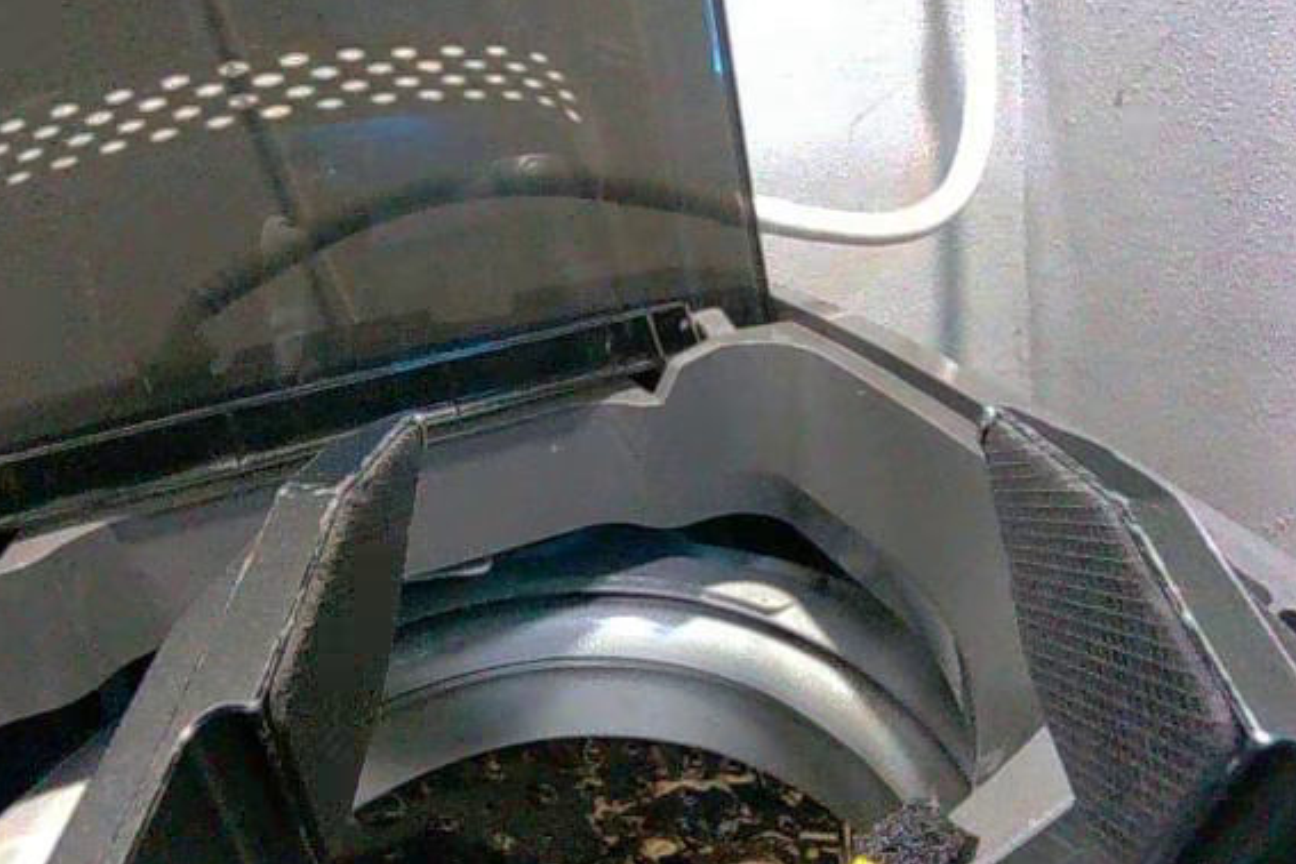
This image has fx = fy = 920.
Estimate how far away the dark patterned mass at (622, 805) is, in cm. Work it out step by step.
Real span: about 24.3 cm
Edge pixels: (371, 805), (821, 805)
Span in pixels = 821 - 371 = 450 px
Distance = focal length * real span / span in pixels = 920 * 24.3 / 450 = 49.7 cm
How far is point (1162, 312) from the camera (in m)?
0.641
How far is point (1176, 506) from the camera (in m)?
0.081
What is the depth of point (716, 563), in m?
0.469
